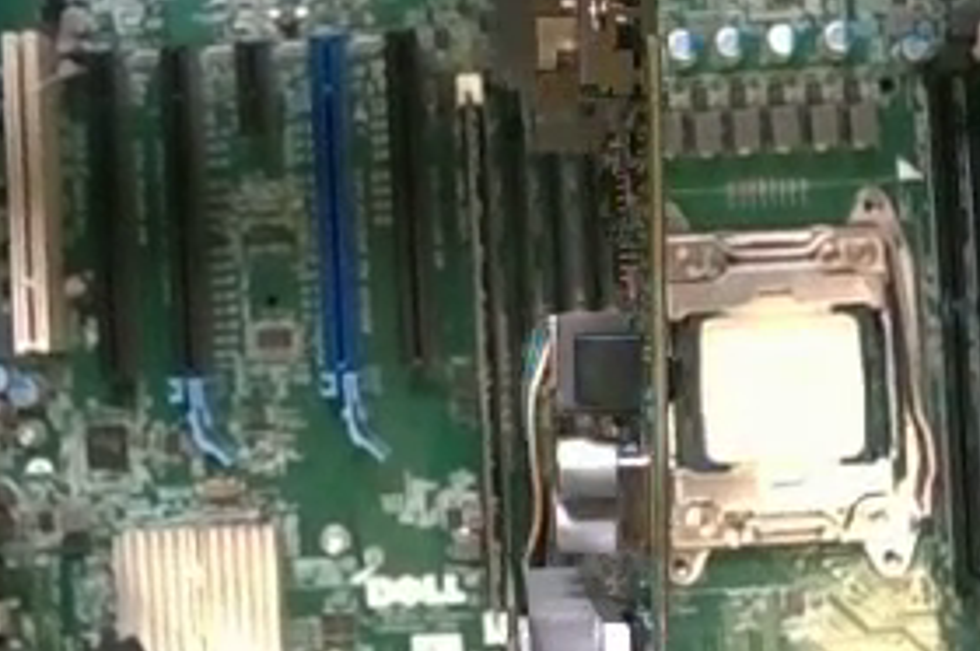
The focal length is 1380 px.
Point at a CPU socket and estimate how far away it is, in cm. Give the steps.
Pixel: (803, 428)
Endpoints: (792, 231), (802, 543)
Size in the image = √((802 - 792)² + (543 - 231)²) = 312 px
Actual size ≈ 8.2 cm
Distance = focal length · actual size / size in the image = 1380 · 8.2 / 312 = 36.3 cm
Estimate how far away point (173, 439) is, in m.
0.376
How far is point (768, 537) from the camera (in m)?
0.365
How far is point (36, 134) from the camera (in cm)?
36.8
